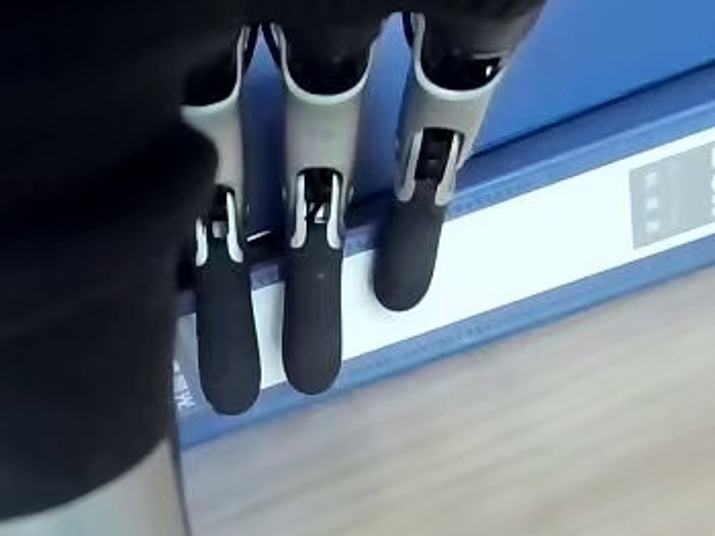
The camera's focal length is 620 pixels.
How far does the spot at column 634, row 78 sit from the spot at column 474, row 181 (cm)? Leave out the unit.
Answer: 5
Check whether the distance from the camera to the spot at column 634, row 78 exceeds 30 cm.
Answer: no
Looking at this photo, would you say the spot at column 474, row 181 is nearer to the camera than the spot at column 144, row 201?
Answer: no
i need the depth for the spot at column 491, row 195
(Unit: cm) Leave out the unit.
Answer: 14
Checking: how far is the spot at column 305, row 125 from my camera right now (cm)? Leave out the unit.
Answer: 12
Tell me the distance between the spot at column 305, row 125 and the spot at column 577, row 82. (Unit: cm) Leave out the unit.
Answer: 7
Camera-to-spot at column 671, row 140 range (cm)? Leave out the unit.
Answer: 15
For this image, determine the depth of the spot at column 577, row 82. (Unit: cm) Leave out the unit.
Answer: 16
